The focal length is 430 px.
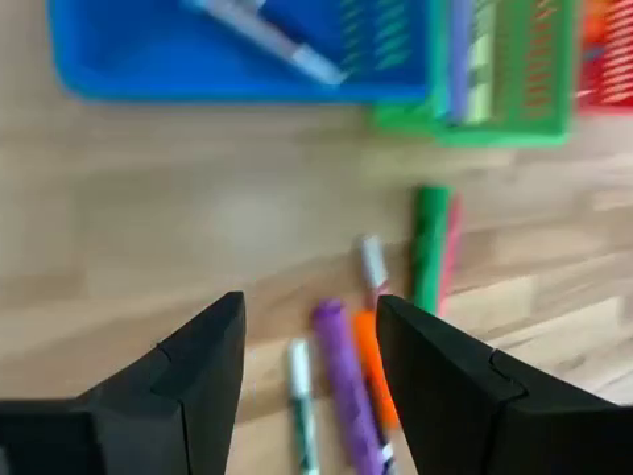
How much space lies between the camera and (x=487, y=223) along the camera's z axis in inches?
12.64

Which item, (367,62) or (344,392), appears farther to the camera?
(344,392)

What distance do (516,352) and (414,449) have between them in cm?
31.4

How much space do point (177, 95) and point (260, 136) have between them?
0.258 feet

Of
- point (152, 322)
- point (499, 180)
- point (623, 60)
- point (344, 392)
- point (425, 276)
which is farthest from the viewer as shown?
point (623, 60)

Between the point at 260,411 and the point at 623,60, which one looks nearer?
the point at 260,411

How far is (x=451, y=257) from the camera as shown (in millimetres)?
296

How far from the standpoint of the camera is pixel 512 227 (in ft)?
1.108

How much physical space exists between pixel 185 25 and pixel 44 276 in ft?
0.414

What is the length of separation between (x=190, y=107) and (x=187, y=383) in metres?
0.164

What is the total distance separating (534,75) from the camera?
0.267m

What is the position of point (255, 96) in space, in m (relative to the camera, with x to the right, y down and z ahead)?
(-0.023, -0.053, 0.159)

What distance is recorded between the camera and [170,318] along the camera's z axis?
0.665 feet

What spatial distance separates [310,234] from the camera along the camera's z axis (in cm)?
24.1

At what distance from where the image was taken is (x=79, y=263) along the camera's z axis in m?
0.178

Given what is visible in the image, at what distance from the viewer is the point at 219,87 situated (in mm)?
147

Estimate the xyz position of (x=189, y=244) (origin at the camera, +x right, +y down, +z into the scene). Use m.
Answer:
(-0.062, 0.004, 0.203)
